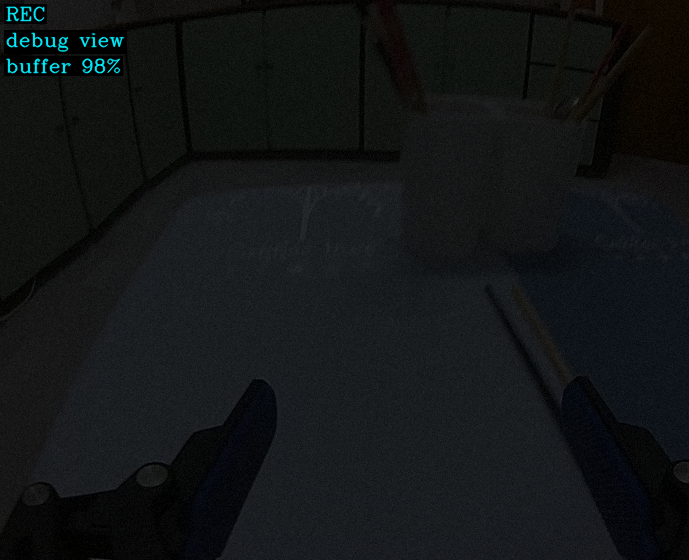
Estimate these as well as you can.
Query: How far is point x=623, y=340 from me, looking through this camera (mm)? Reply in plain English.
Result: Roughly 267mm from the viewpoint.
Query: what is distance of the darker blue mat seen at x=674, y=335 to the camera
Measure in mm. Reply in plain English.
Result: Depth: 263mm.
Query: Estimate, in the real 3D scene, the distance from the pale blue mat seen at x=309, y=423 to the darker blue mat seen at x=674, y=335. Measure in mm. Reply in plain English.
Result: Approximately 265mm.
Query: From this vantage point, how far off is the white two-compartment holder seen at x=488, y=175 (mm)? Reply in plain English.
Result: Maybe 334mm.
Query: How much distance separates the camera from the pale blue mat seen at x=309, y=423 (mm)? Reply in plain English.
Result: Approximately 236mm.
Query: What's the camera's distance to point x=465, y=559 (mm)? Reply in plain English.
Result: The depth is 162mm.
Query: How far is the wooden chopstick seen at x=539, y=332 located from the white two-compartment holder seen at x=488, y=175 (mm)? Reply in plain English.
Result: roughly 131mm
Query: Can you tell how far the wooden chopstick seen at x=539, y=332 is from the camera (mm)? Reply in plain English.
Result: Close to 283mm.
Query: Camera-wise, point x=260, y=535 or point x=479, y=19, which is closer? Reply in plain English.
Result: I'd say point x=260, y=535.
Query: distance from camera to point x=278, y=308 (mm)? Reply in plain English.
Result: Approximately 324mm.
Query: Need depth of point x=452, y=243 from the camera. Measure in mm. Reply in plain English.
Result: That's 364mm.
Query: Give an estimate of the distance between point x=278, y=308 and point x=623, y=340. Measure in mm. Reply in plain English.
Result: roughly 249mm
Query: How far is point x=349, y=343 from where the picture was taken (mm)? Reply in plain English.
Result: Roughly 288mm from the viewpoint.
